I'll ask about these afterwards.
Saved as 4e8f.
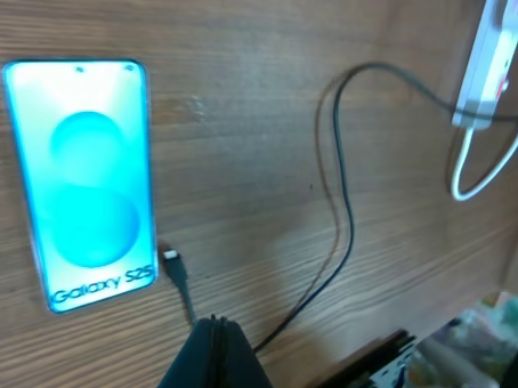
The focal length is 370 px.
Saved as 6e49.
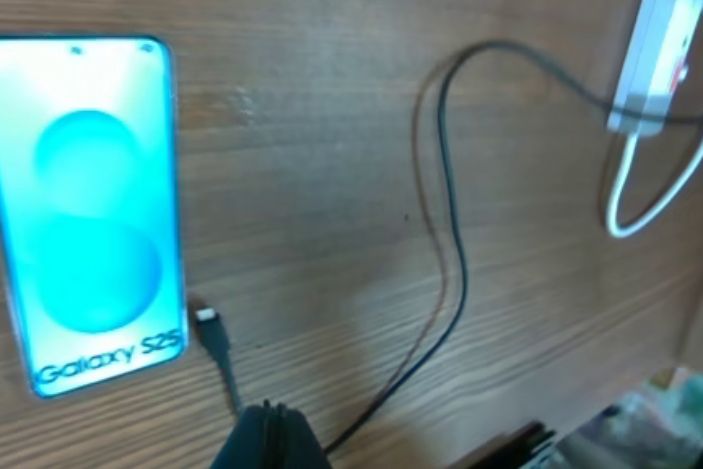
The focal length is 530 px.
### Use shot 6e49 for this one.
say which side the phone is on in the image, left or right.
left

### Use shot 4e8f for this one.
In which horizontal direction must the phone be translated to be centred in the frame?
right

